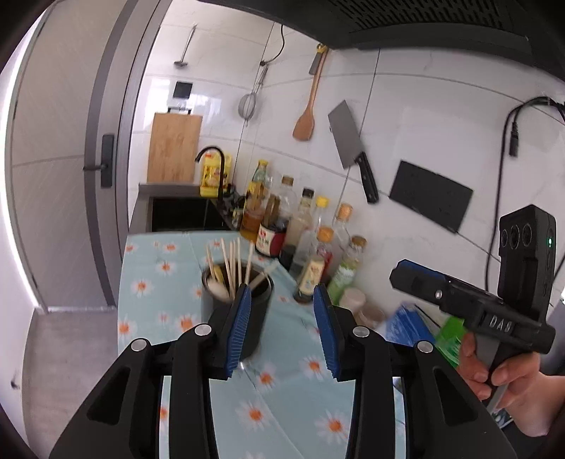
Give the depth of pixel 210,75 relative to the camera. 83.8 cm
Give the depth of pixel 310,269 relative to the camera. 49.8 cm
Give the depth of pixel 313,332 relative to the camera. 45.1 cm
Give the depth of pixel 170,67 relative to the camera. 71.2 cm
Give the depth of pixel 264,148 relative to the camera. 88.7 cm
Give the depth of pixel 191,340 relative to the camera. 7.1 cm
